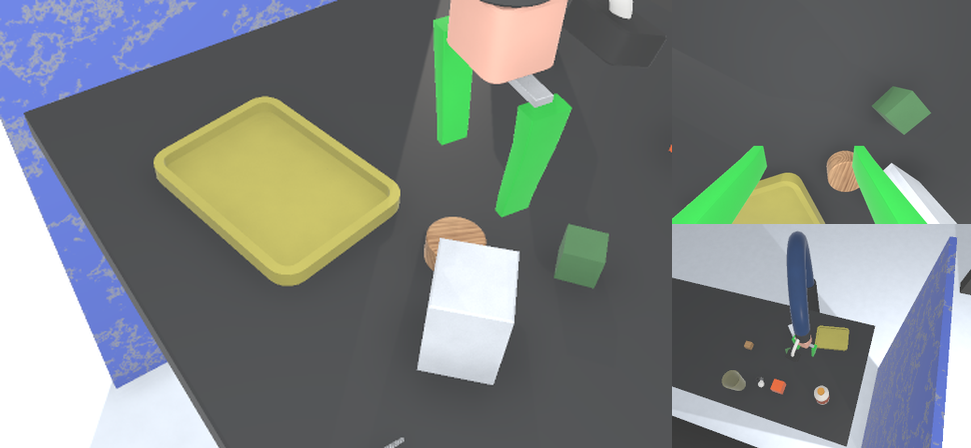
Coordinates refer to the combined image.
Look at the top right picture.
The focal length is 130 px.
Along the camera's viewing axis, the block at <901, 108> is 106 mm out.
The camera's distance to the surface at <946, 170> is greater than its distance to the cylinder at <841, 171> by 31 mm.
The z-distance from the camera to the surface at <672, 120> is 132 mm.
